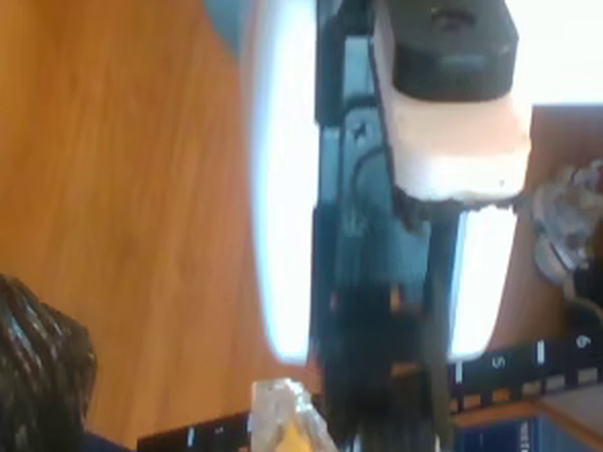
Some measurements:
What distance separates point 563,230 from the camera, in m? Format: JSON
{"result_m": 3.24}

what is distance of point 178,295 to the camera
Give it in m. Format: JSON
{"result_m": 2.13}

Between point 542,181 and point 172,356, which is at greater depth? Format: JSON
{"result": "point 542,181"}

i need the depth for point 117,320
Give it in m. Format: JSON
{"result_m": 2.00}

Tell me the distance from the camera to point 133,365. Give it in m. Format: JSON
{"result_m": 2.00}

From where this photo was taken, how far away is point 162,117, in m? Format: JSON
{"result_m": 2.20}

What's the straight distance from point 172,356 over to point 117,320, in m? Format: JSON
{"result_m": 0.13}

